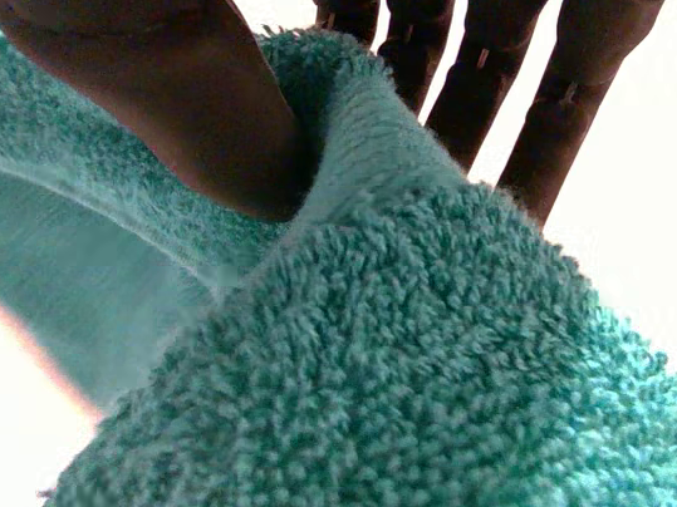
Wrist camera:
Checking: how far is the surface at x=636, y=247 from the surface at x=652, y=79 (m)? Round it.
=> 0.21 metres
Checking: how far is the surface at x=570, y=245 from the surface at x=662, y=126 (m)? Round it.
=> 0.18 metres
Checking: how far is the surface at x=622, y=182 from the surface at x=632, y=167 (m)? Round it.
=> 0.02 metres
